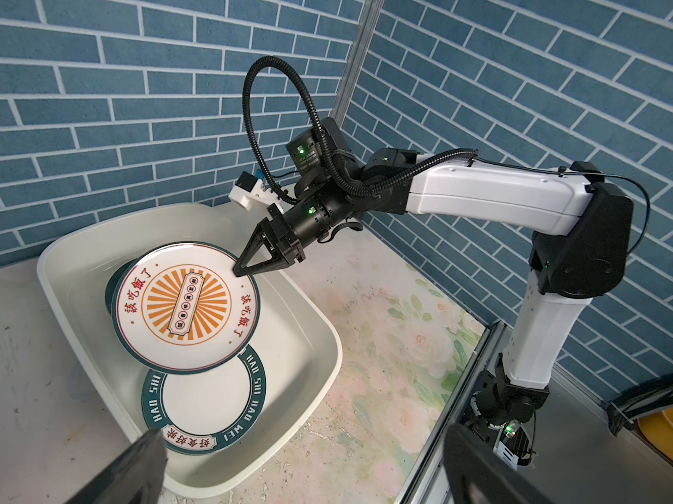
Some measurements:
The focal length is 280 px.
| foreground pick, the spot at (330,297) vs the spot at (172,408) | The spot at (172,408) |
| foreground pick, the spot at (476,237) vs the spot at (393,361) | The spot at (393,361) |
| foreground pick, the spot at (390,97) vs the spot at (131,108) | The spot at (131,108) |
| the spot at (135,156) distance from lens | 53.1 cm |
